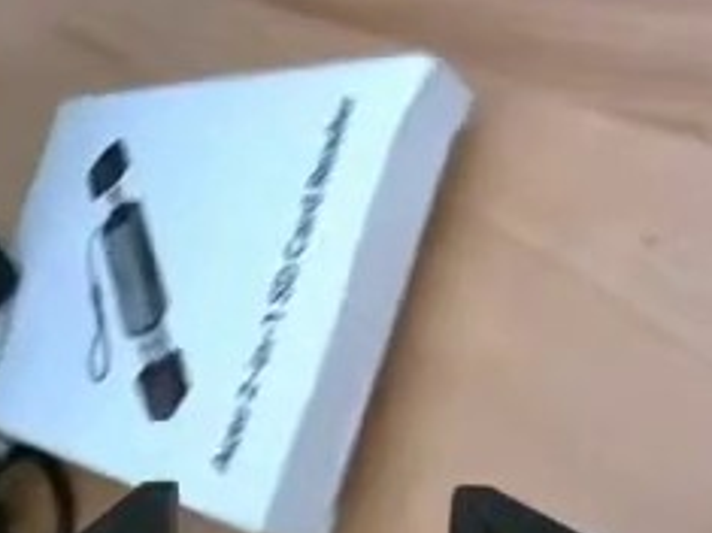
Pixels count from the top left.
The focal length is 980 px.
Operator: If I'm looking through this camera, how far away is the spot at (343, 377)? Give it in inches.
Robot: It's 6.0 in away.
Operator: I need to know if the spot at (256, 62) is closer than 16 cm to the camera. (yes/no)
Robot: No
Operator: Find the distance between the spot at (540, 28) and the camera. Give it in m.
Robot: Roughly 0.175 m from the viewpoint.
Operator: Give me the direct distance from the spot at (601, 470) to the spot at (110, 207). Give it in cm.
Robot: Close to 11.6 cm.
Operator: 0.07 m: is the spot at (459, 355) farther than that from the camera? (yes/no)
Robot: Yes
